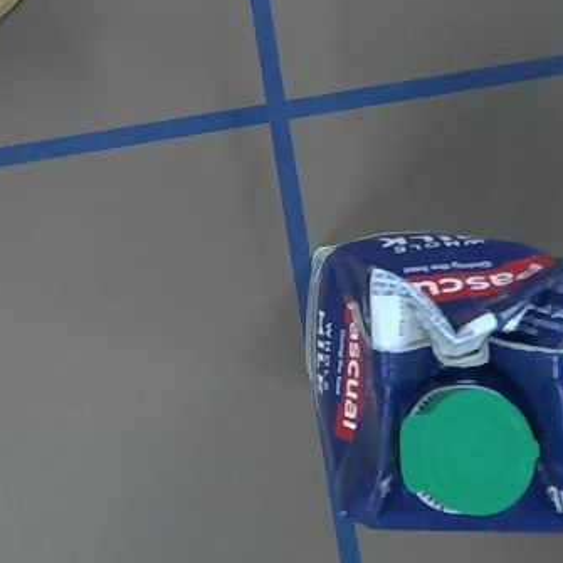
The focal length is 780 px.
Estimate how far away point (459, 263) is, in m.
0.241
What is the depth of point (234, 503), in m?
0.384
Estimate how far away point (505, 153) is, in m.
0.394
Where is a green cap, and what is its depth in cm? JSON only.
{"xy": [471, 449], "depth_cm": 19.7}
